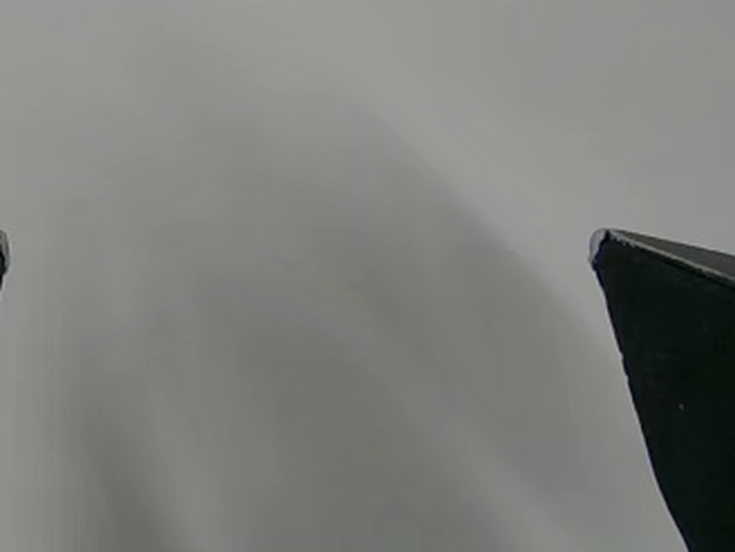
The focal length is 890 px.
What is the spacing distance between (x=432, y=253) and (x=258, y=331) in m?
0.039

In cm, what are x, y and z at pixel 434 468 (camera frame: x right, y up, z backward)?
(1.1, -3.4, -16.4)

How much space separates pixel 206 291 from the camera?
18.2 centimetres

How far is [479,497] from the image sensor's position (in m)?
0.160

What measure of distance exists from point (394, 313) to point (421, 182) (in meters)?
0.031

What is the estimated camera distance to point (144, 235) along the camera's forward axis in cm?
18.8

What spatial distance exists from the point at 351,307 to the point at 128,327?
0.046 metres

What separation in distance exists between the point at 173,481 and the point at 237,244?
5.1cm

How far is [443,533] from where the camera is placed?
6.25 inches

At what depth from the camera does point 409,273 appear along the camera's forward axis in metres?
0.182

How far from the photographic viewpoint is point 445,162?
0.629 ft

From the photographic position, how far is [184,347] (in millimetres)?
177

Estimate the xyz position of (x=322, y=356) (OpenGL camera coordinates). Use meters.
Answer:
(-0.009, -0.016, -0.176)

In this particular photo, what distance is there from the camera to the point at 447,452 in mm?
165

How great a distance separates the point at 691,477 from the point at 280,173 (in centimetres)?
12.1

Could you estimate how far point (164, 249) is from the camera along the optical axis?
187 millimetres

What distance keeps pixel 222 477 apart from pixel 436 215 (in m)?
0.068

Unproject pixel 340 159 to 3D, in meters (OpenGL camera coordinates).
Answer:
(-0.006, 0.026, -0.194)
